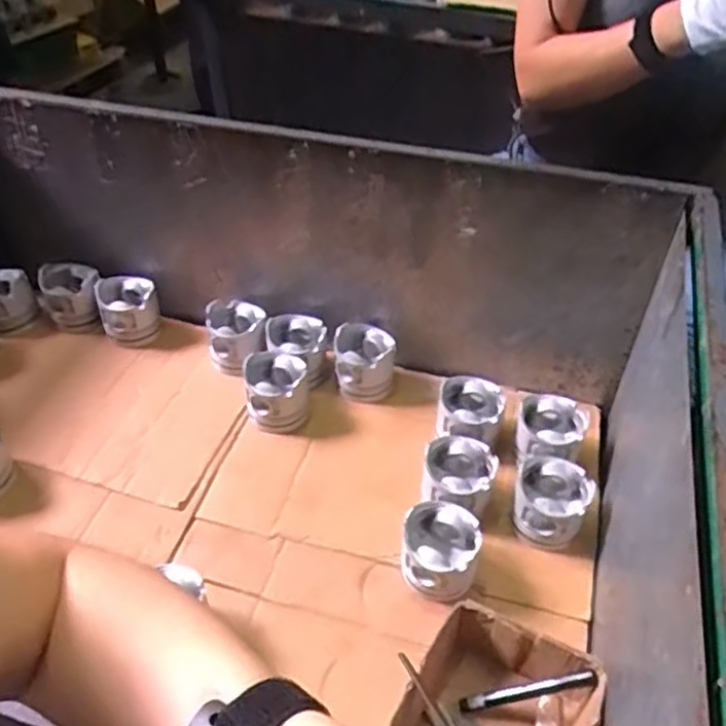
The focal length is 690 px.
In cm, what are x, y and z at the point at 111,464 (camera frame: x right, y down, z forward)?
(-36.2, 14.6, 98.7)

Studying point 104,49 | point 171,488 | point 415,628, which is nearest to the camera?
point 415,628

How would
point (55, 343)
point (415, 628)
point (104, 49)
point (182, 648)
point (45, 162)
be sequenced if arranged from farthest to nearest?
1. point (104, 49)
2. point (55, 343)
3. point (45, 162)
4. point (415, 628)
5. point (182, 648)

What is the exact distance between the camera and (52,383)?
1134mm

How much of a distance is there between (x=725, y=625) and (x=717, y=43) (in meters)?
0.558

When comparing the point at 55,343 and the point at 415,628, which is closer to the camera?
the point at 415,628

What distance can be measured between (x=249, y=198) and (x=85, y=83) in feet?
5.471

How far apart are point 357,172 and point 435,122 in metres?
0.596

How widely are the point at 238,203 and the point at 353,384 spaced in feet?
1.074

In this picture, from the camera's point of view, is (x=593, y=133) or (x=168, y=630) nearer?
(x=168, y=630)

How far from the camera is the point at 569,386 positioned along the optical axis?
40.89 inches

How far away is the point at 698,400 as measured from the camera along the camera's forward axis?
583mm

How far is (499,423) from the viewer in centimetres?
95.4

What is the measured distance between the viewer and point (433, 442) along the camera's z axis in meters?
0.904

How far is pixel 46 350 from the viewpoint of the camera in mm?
1154

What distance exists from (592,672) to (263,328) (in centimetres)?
64.5

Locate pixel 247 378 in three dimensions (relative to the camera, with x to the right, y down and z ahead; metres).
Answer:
(-0.168, 0.023, 0.994)

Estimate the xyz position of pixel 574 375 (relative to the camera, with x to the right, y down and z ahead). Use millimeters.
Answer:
(316, 19, 1025)

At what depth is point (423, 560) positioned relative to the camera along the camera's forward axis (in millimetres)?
788

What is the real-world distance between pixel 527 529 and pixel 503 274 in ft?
1.115

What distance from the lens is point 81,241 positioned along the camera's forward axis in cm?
116.8

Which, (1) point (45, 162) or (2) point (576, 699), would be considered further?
(1) point (45, 162)

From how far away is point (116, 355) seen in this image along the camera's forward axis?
113.3 centimetres
